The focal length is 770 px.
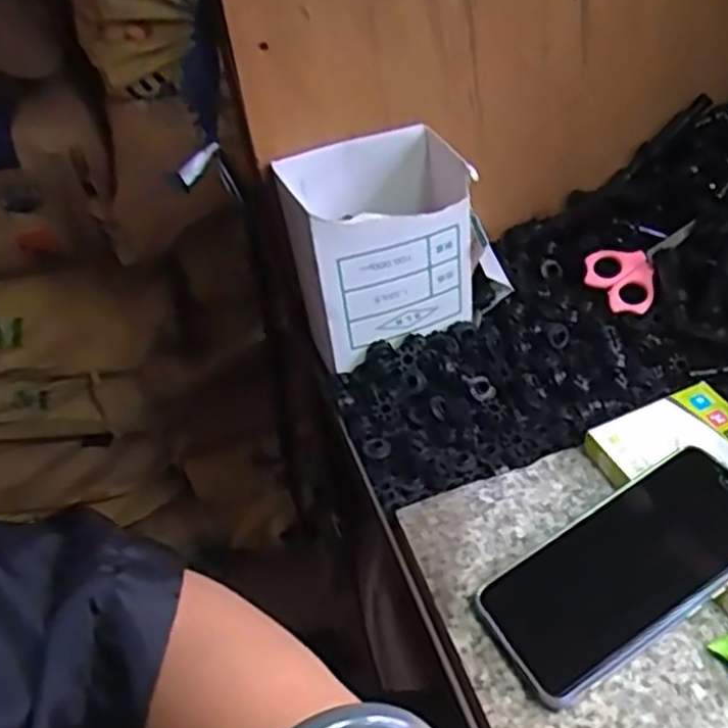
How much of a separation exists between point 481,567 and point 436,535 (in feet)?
0.113

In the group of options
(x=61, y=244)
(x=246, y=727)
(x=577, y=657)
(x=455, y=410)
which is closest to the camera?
(x=246, y=727)

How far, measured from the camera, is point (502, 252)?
66.0 cm

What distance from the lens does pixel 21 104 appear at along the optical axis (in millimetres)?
883

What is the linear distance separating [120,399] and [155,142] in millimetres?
367

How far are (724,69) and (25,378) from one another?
0.936 meters

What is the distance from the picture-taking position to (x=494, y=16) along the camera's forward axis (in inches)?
21.03

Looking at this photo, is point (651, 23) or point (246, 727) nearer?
point (246, 727)

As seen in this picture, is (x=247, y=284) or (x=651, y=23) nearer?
(x=651, y=23)

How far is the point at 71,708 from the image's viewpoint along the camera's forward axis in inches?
10.66

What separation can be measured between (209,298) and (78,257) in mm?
169

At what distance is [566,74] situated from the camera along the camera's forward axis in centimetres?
58.8

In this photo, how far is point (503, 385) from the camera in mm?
551

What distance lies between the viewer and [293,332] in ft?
3.663

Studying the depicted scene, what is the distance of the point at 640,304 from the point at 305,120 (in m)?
0.285

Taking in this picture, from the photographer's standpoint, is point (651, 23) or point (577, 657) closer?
point (577, 657)

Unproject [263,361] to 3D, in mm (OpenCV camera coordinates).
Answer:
(-147, -4, 1166)

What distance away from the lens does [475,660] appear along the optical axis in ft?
1.306

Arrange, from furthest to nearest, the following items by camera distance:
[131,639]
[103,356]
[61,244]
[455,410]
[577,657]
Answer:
[103,356] → [61,244] → [455,410] → [577,657] → [131,639]

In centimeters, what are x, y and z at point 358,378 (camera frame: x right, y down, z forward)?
(-0.3, 1.0, 57.7)

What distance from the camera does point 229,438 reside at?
130.5 cm

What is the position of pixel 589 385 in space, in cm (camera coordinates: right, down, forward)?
(16.2, 1.5, 54.5)

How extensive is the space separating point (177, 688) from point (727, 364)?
42.8 cm
